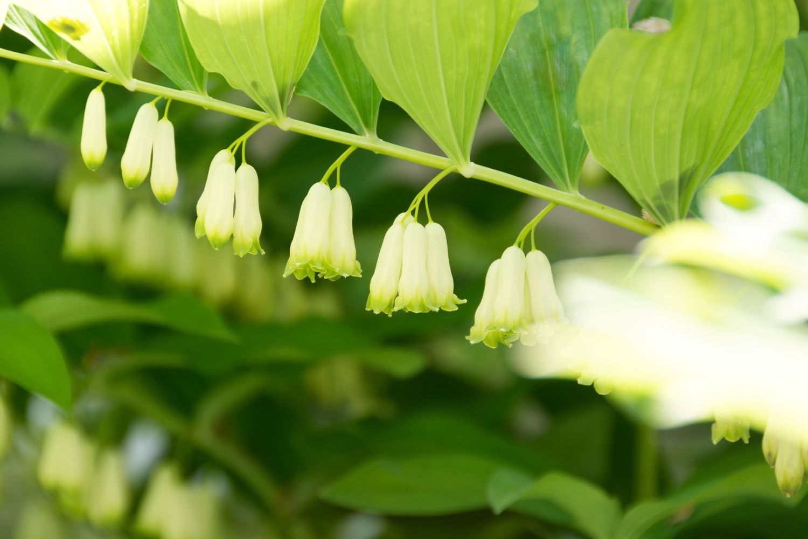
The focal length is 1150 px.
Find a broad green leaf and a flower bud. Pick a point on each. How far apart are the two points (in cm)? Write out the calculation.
Broad green leaf: pixel (123, 311), depth: about 28.1 cm
Flower bud: pixel (388, 268), depth: about 22.2 cm
Difference across the image: about 6.6 cm
Depth difference = 28.1 - 22.2 = 5.9 cm
Total distance = sqrt(difference across the image^2 + depth difference^2) = sqrt(6.6^2 + 5.9^2) = 8.9 cm
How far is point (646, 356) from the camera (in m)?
0.209
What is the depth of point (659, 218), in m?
0.222
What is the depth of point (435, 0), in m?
0.202
